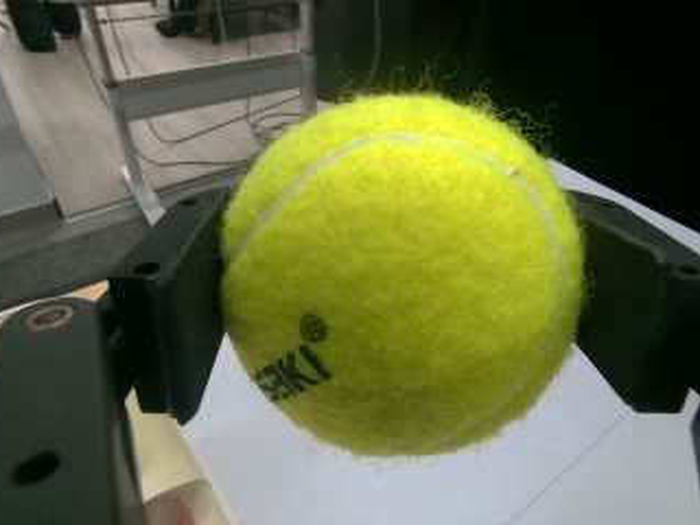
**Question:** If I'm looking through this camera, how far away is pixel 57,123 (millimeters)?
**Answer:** 2242 millimeters from the camera.

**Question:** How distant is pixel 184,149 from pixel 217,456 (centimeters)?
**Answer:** About 199.7 centimeters, straight-line.

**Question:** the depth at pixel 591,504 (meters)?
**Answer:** That's 0.311 meters.

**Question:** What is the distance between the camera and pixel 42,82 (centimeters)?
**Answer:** About 262.4 centimeters from the camera.

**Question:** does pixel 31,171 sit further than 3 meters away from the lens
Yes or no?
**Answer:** no

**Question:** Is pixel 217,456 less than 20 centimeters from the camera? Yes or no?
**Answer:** no

